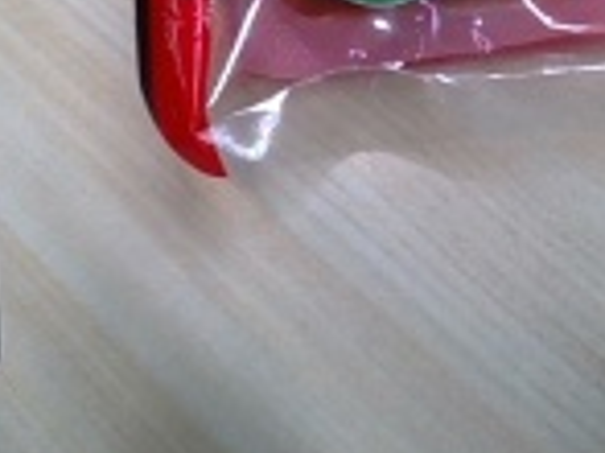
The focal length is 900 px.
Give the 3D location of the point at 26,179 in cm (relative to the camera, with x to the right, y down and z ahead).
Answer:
(-4.1, -0.7, 13.3)

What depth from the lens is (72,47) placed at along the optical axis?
0.142m

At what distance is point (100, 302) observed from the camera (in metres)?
0.125

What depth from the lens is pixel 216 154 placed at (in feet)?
0.423

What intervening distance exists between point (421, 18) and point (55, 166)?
0.193 feet

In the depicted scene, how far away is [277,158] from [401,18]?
2.8cm

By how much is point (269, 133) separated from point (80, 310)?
0.123ft

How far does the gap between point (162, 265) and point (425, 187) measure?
0.129 feet

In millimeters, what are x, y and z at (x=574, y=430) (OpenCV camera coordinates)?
(34, 25, 116)

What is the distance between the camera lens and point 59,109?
0.137 metres

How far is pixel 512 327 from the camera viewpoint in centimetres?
12.2

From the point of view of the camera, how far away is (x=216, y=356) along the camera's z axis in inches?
4.78

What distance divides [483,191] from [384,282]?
0.020 metres

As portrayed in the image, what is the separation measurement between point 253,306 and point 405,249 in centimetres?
2.3

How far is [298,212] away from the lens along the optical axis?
0.129 metres

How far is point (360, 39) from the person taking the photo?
0.428 ft

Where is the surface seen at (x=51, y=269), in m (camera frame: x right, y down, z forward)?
(-0.035, 0.006, 0.127)

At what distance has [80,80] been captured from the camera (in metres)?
0.139
